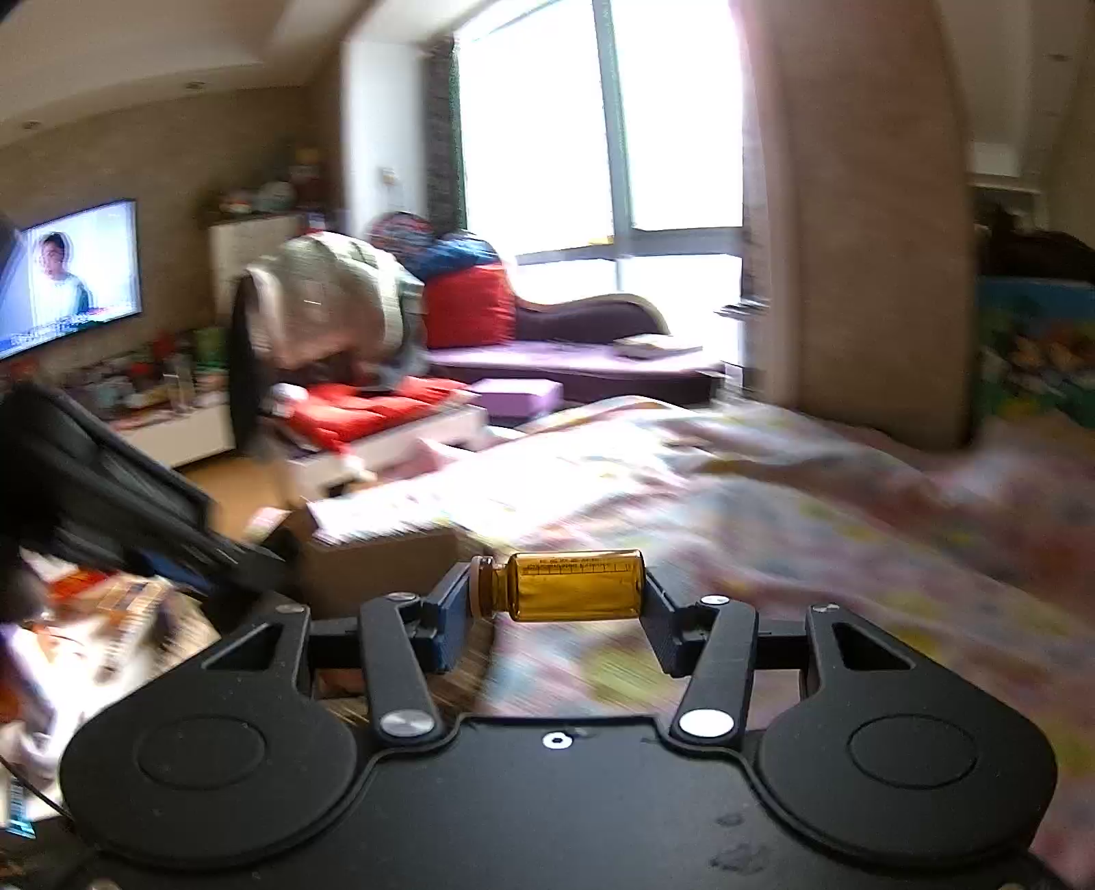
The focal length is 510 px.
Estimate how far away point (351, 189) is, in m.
2.051
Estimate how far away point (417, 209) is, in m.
2.338
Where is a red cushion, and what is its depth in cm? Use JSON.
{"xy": [469, 304], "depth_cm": 208.4}
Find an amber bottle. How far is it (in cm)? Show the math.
Location: (567, 585)
Edge pixels: (556, 552), (558, 620)
Size in the image = √((558 - 556)² + (620 - 552)²) = 68 px
Actual size ≈ 1.7 cm
Depth = focal length · actual size / size in the image = 510 · 1.7 / 68 = 12.8 cm
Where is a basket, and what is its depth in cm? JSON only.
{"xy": [369, 561], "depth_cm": 37.1}
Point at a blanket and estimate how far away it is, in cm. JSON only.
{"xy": [855, 519], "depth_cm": 49.4}
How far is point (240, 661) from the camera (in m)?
0.070
